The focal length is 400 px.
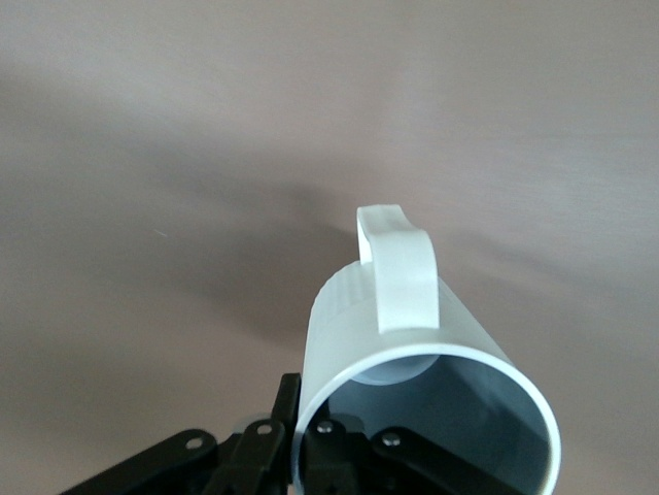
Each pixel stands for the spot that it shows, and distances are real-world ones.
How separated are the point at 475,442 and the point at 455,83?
20.3 centimetres

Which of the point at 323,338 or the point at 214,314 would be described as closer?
the point at 323,338

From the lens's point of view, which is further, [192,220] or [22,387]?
[22,387]

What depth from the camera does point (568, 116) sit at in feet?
0.786

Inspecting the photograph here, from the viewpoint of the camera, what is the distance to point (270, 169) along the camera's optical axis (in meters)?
0.274

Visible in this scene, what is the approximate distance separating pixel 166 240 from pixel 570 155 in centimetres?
27.9

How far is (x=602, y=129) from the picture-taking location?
238 millimetres

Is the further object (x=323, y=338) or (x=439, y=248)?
(x=439, y=248)

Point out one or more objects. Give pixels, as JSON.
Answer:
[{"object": "cup", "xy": [432, 361]}]

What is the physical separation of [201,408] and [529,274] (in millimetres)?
263

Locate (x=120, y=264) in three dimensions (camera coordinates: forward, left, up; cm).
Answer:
(30.3, 16.1, -1.2)

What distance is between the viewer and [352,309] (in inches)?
5.44

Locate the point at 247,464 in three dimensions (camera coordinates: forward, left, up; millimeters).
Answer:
(94, 20, -51)

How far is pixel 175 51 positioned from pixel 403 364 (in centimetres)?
25.1

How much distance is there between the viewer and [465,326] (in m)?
0.124

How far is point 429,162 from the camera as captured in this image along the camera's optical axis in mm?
257

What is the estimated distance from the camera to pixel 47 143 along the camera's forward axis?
0.296m

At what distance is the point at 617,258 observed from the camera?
0.249 metres
